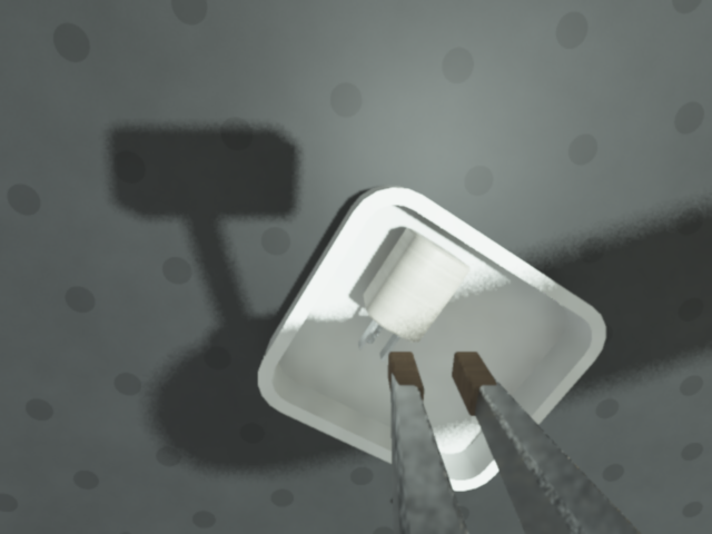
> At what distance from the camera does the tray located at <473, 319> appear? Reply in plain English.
Around 19.6 cm.
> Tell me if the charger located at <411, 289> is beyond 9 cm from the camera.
yes
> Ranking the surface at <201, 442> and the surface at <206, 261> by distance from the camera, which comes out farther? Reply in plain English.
My answer is the surface at <201, 442>.
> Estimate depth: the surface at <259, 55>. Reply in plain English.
Depth: 15.7 cm.
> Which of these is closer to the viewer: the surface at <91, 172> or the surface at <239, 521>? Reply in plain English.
The nearer one is the surface at <91, 172>.
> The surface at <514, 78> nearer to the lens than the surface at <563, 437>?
yes
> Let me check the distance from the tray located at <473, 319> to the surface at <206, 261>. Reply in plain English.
The distance is about 14.8 cm.
